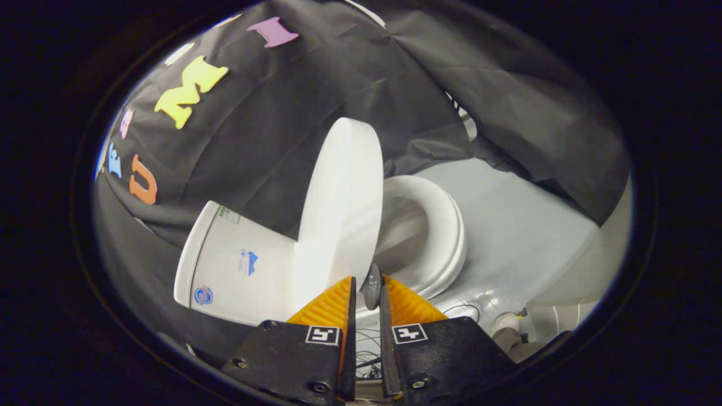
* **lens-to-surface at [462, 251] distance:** 28.9cm
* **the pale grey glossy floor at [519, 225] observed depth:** 46.3cm
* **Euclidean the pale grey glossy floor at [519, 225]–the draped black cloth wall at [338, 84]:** 99.3cm
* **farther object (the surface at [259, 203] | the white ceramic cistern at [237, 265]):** The surface at [259, 203]
